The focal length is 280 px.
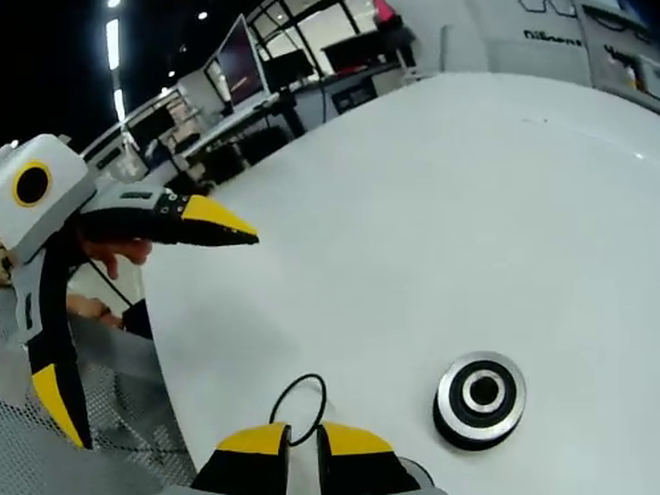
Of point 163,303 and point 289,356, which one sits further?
point 163,303

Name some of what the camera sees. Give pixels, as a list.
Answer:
- rubber ring (301, 403)

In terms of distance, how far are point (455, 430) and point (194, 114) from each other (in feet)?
13.626

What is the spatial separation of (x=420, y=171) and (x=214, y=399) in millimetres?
295

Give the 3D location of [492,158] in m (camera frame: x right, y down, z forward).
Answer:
(0.186, -0.108, 0.273)

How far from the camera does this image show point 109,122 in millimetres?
3101

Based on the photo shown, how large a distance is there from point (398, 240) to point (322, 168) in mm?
220

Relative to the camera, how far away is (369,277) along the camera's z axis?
7.81 inches

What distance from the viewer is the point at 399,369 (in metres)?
0.136

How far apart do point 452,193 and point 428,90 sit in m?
0.578

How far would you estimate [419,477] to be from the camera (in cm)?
7.7

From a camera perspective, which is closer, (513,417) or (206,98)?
(513,417)

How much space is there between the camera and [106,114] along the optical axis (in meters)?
2.959

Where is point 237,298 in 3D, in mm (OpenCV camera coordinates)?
(-81, 44, 233)

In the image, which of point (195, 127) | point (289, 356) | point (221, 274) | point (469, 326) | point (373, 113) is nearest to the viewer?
point (469, 326)

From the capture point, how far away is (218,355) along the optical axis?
188 millimetres

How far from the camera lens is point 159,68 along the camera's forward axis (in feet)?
9.966

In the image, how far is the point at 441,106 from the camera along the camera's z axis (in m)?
0.489
